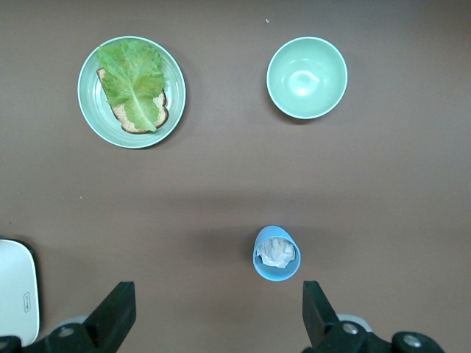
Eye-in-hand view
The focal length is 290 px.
1. Check the distance from my fingertips to the blue cup.
34.6 centimeters.
